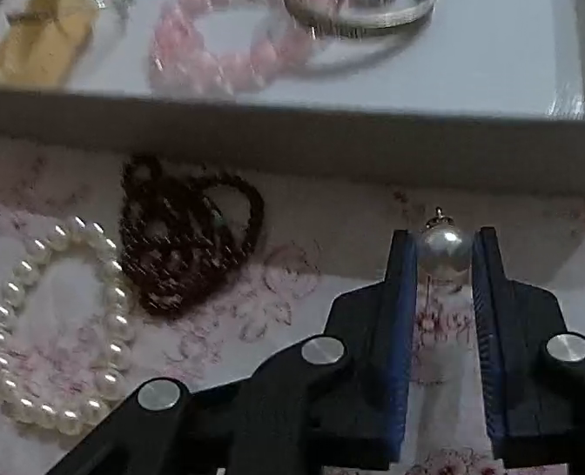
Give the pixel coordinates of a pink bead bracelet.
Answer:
(220, 43)

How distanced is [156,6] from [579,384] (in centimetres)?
26.5

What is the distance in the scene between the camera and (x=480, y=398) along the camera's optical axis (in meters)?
0.13

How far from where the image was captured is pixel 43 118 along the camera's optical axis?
202mm

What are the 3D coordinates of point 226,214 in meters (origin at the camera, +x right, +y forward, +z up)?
(-0.021, 0.175, 0.007)

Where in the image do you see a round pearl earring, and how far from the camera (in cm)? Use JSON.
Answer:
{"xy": [444, 250], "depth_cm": 12.5}

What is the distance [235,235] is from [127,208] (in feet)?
0.15

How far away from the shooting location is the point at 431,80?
7.30 inches

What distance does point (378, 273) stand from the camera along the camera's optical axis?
153mm

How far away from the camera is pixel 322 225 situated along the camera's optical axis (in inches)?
6.52

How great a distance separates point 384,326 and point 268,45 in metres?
0.15

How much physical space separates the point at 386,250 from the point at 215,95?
93mm

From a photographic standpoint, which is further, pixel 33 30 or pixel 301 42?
pixel 33 30

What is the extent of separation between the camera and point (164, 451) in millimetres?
64

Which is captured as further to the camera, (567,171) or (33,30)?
(33,30)

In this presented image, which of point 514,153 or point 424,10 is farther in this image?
point 424,10

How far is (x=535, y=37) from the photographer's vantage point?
185 mm

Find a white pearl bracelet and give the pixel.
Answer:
(59, 331)

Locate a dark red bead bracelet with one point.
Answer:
(185, 235)

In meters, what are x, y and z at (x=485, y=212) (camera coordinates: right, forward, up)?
(0.057, 0.153, 0.007)

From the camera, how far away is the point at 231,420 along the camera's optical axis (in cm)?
7.4
